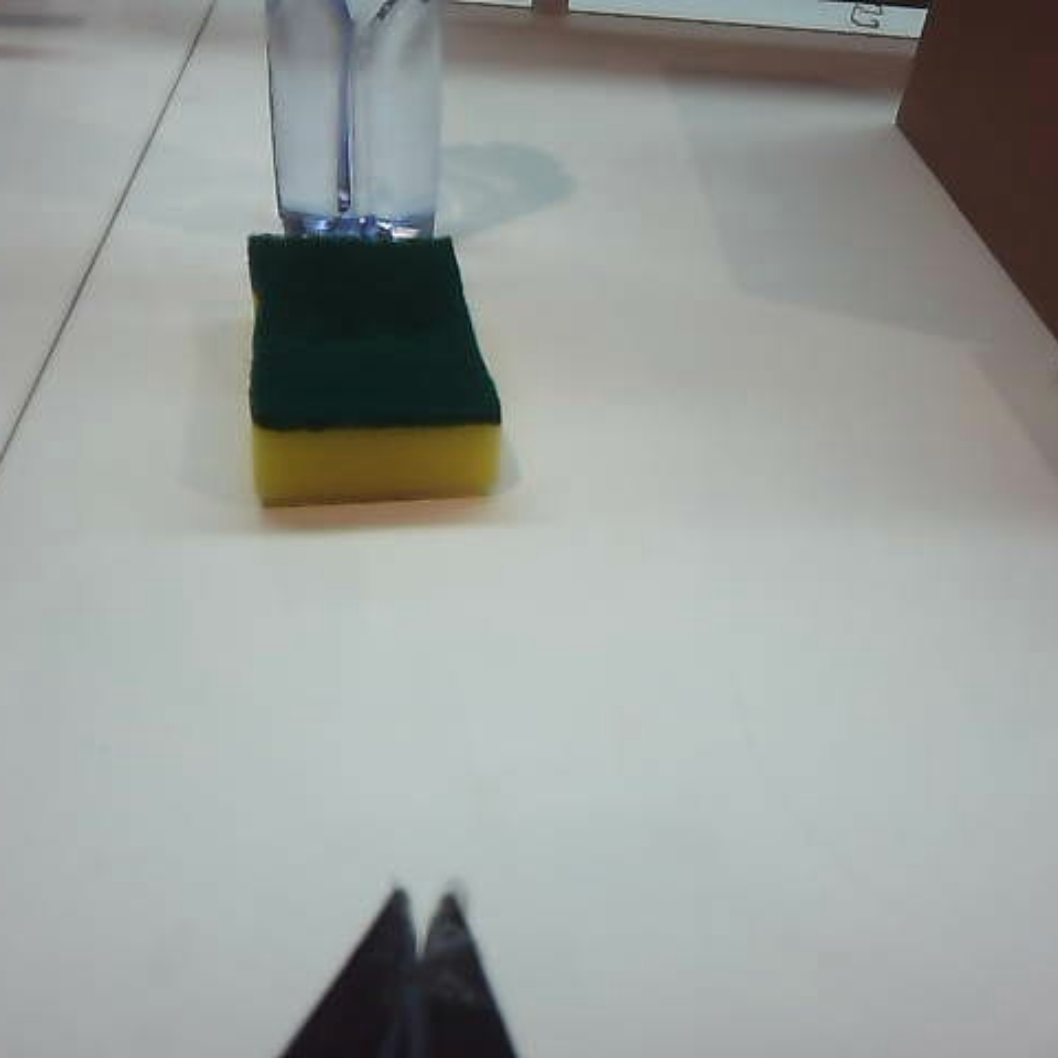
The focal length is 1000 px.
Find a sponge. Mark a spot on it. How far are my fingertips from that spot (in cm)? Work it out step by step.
Where the fingertips would meet: pixel (421, 932), depth ≈ 9.5 cm
Sponge: pixel (375, 406), depth ≈ 28.2 cm
Ahead = object depth - fingertip depth = 28.2 - 9.5 = 18.7 cm
Right of the fingertips ≈ -3.1 cm
Down from the fingertips ≈ -7.3 cm
Straight-line distance = sqrt(ahead^2 + right^2 + down^2) = sqrt(18.7^2 + (-3.1)^2 + (-7.3)^2) = 20.3 cm
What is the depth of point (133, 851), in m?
0.210
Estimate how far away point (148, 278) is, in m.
0.372
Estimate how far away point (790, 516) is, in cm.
30.6
